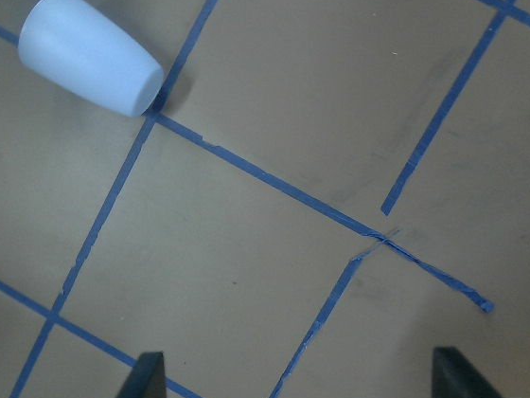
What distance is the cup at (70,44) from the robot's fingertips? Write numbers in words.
Thirty-two centimetres
